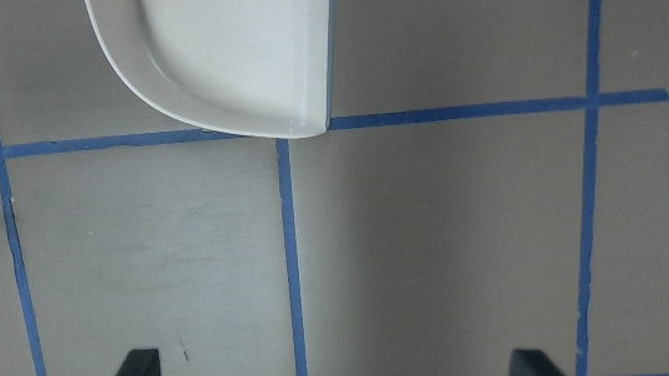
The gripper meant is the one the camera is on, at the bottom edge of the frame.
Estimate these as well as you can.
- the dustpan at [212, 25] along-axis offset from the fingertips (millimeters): 318
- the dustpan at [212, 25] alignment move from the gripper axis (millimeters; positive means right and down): -80, -135
